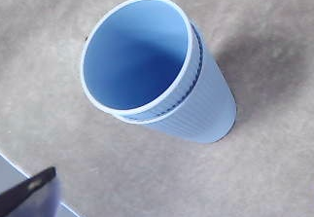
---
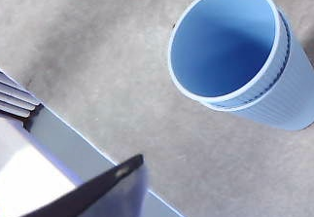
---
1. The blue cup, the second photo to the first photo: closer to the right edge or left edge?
left edge
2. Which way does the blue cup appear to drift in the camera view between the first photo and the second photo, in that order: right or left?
right
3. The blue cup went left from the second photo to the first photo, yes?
yes
